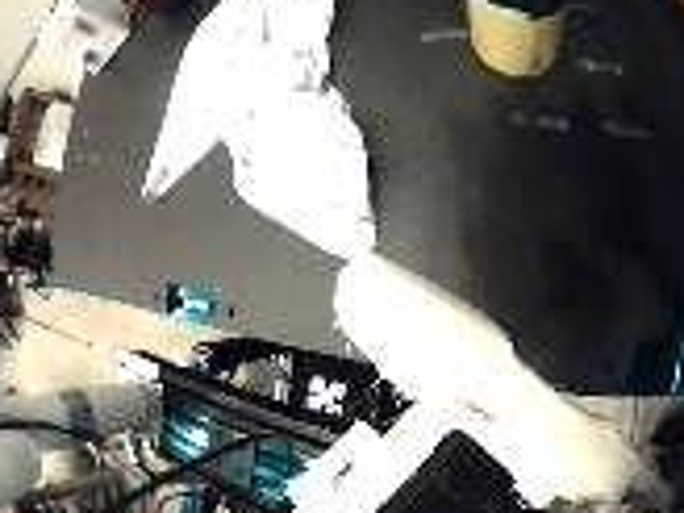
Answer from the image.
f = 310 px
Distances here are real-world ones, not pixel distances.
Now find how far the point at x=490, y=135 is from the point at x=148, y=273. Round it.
Approximately 46 centimeters.
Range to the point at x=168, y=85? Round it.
It's about 45 centimeters away.
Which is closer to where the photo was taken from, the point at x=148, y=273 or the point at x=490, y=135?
Pretty sure it's the point at x=490, y=135.
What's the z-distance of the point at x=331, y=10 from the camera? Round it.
Looks like 32 centimeters.
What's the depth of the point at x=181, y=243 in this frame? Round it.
I'd estimate 39 centimeters.
